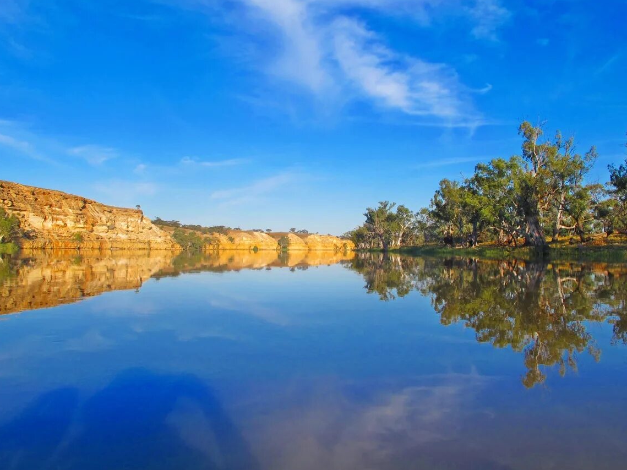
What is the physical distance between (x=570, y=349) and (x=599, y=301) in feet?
20.7

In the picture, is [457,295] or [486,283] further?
[486,283]

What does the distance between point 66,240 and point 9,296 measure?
65.9 meters

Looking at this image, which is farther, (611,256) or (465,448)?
(611,256)

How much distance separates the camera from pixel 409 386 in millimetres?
5018

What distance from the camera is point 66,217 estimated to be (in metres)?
73.0

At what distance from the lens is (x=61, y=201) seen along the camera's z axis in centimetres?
7427

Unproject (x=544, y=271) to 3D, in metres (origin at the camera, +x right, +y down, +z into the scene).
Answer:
(13.04, 2.04, 23.26)

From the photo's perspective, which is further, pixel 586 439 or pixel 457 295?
pixel 457 295

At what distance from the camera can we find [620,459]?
10.9ft

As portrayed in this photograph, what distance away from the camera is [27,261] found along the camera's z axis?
30437mm

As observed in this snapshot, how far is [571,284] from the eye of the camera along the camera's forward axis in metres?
16.1

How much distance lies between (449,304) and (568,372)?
20.5 ft

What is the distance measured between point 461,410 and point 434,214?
225 ft

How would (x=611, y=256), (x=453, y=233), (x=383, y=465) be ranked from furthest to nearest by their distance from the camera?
1. (x=453, y=233)
2. (x=611, y=256)
3. (x=383, y=465)

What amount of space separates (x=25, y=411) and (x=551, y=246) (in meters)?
45.0

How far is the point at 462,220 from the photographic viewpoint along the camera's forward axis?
6581cm

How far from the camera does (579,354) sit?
6308mm

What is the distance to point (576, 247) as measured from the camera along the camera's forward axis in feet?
121

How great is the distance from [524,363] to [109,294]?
40.2 feet

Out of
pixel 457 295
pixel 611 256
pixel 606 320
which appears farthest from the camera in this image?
pixel 611 256

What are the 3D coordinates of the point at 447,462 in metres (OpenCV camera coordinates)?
(1.08, 1.83, 3.33)

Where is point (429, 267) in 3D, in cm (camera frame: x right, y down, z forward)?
(835, 235, 2963)
